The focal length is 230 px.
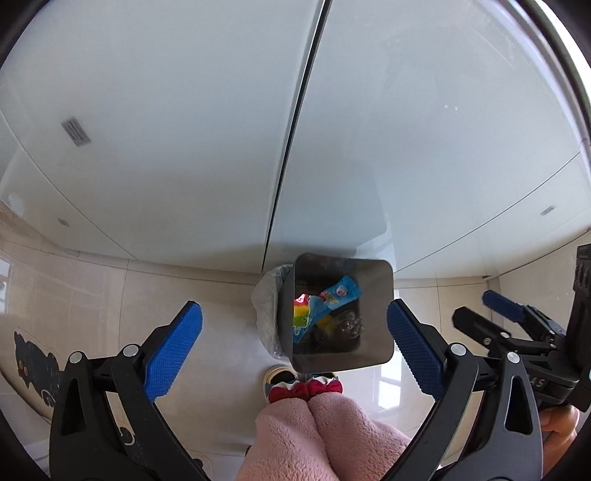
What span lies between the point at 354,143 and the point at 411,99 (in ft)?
0.21

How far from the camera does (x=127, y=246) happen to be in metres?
0.43

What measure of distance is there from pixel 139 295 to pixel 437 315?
3.510ft

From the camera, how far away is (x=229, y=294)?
63.6 cm

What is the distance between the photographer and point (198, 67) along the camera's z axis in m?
0.11

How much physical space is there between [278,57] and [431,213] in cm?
28.0

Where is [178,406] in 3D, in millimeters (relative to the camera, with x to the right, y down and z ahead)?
(-349, 497, 473)

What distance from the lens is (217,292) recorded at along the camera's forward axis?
629mm

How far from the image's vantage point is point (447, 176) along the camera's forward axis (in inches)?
8.13

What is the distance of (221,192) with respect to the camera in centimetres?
25.2

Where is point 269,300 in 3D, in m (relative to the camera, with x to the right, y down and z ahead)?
(-0.053, 0.125, 0.451)

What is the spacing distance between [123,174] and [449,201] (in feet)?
1.36

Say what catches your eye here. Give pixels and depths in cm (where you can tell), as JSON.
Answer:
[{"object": "blue rainbow snack wrapper", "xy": [321, 305], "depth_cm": 48.5}, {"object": "clear bin liner", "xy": [266, 315]}, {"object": "dark square trash bin", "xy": [373, 344], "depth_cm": 39.6}]

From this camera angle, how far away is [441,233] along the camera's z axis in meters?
0.35

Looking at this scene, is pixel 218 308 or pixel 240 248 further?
pixel 218 308

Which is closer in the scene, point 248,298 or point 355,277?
point 355,277

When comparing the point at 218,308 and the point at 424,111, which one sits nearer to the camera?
the point at 424,111

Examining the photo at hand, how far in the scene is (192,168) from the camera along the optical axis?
0.21 m
